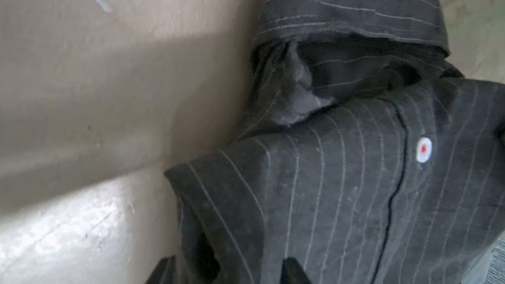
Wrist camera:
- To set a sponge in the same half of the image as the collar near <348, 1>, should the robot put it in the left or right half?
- Right
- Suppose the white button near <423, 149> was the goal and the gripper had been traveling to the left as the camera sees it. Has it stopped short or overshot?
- Overshot
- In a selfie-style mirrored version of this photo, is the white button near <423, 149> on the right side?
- No
